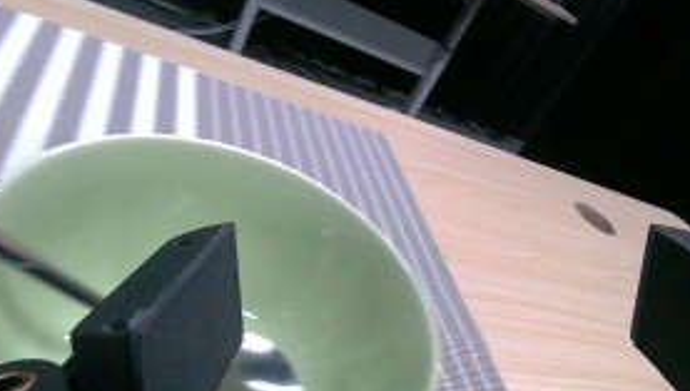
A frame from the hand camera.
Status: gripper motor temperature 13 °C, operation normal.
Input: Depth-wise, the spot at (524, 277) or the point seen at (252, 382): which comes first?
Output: The point seen at (252, 382)
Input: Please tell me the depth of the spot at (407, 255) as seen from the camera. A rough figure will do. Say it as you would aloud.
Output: Thirty-two centimetres
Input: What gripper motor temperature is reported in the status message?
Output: The reported gripper motor temperature is 13 °C.
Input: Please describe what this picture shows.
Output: The picture shows a green bowl containing a shiny metallic object, resting on a striped mat on a light wooden table, with dark gripper fingers visible in the foreground.
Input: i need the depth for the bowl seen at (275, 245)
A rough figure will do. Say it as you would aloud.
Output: Twenty centimetres
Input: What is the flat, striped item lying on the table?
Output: A striped placemat
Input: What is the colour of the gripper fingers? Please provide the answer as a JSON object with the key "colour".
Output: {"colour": "black"}
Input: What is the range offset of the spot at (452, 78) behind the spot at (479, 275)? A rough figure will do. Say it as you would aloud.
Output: Two hundred twenty-eight centimetres
